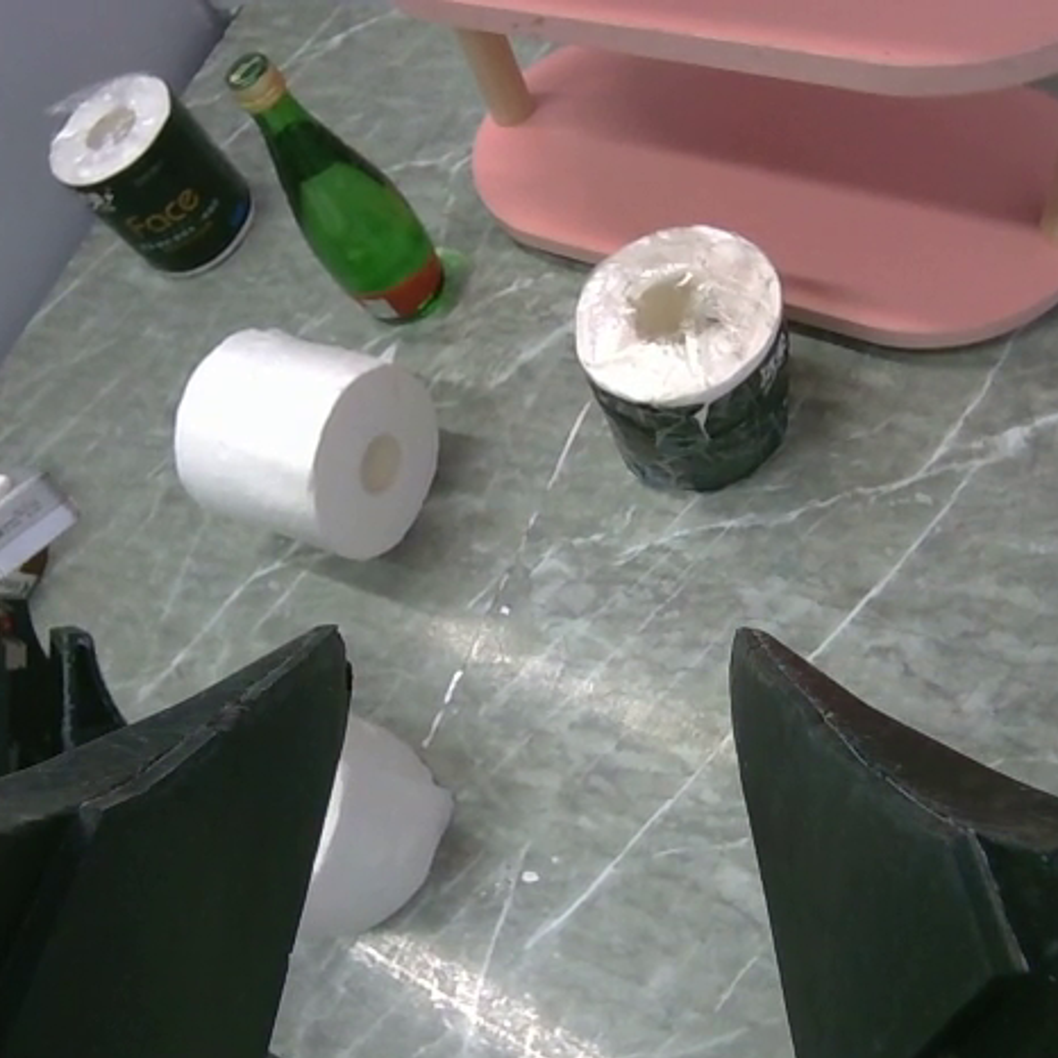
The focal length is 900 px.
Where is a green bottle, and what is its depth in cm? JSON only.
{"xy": [359, 225], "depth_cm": 52.9}
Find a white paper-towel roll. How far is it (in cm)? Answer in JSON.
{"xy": [305, 441], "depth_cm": 45.1}
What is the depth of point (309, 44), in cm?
76.4
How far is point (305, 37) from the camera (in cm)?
77.1
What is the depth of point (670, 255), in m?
0.433
